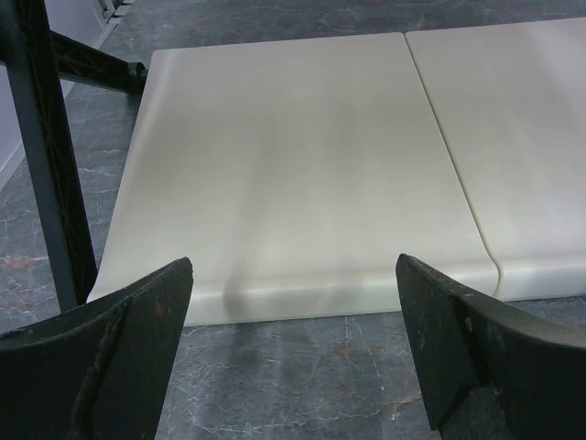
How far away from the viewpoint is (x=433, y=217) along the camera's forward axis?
0.221 meters

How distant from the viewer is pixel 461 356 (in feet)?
0.302

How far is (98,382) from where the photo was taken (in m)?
0.080

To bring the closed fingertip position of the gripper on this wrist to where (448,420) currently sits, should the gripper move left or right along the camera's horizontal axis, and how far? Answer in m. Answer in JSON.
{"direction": "right", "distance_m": 0.044}

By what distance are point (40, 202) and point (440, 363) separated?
8.17 inches

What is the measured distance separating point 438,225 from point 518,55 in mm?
200

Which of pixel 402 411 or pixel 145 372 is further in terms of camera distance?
pixel 402 411

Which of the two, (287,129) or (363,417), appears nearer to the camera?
(363,417)

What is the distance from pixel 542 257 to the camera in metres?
0.202

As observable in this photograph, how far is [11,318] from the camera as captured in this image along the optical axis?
225 millimetres

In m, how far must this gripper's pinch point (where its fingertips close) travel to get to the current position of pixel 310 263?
0.060

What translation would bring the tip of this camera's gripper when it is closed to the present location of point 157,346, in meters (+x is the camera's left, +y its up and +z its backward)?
(0.043, -0.021, 0.036)

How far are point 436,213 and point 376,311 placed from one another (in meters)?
0.071

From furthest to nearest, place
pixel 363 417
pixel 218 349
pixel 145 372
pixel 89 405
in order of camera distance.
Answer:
1. pixel 218 349
2. pixel 363 417
3. pixel 145 372
4. pixel 89 405

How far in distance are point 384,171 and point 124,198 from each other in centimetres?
17.6

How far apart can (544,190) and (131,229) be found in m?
0.265

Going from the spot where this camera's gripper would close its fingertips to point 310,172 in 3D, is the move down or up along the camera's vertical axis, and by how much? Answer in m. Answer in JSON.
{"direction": "up", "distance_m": 0.052}

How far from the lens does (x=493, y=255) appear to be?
205 mm

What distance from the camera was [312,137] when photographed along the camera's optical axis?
0.264m

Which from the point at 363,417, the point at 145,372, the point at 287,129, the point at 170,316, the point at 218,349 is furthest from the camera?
the point at 287,129

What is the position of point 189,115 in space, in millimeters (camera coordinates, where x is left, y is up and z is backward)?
(86, 84, -283)

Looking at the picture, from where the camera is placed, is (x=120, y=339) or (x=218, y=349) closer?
(x=120, y=339)

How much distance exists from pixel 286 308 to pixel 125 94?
0.267m

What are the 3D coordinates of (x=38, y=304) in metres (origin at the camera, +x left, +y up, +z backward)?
(0.168, -0.054, -0.229)

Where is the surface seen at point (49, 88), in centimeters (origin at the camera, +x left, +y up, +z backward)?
(13.5, 7.2, -19.3)

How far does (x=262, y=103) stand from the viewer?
0.287m

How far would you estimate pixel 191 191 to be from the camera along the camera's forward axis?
0.242 meters
